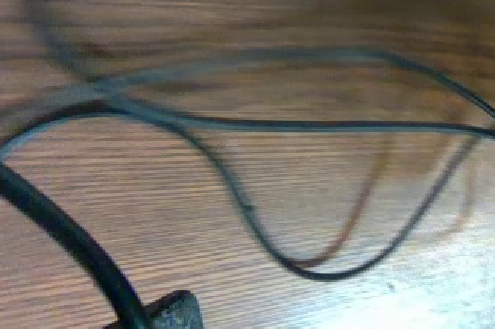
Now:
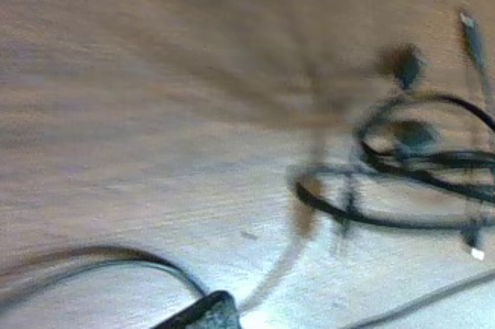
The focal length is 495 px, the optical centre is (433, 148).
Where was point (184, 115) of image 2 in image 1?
[171, 39]
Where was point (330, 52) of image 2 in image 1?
out of view
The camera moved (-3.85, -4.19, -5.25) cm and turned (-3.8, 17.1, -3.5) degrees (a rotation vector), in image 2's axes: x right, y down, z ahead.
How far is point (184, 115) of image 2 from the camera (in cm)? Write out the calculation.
Match in image 1: (171, 39)
Lens distortion: small
With the camera's turn undone = (171, 39) rotated by (3.8, -17.1, 3.5) degrees = (-60, -54)
Disparity in x = -60 - 184 = -244 px
Pixels from centre = -60 - 433 = -493 px
Depth = (focal length · move right - pixels from centre · move ahead) / disparity = (495 · (-3.85) - (-493) · (-5.25)) / (-244) = (-1905.75 - 2588.25) / (-244) = -4494 / (-244) = 18.4 cm
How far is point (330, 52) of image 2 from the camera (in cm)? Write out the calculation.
Match in image 1: out of view, so can't triangulate
Estimated depth ≈ 23.5 cm
